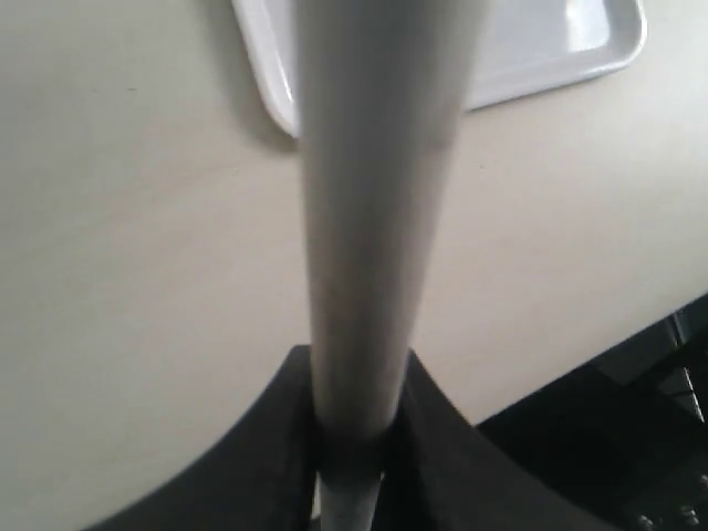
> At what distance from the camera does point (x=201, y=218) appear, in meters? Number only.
0.297
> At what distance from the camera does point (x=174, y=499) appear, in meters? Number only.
0.063
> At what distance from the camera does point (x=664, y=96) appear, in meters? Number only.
0.376
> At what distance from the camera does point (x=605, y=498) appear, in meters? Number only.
0.340
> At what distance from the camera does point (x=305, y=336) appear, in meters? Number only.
0.309
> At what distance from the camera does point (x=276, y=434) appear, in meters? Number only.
0.080
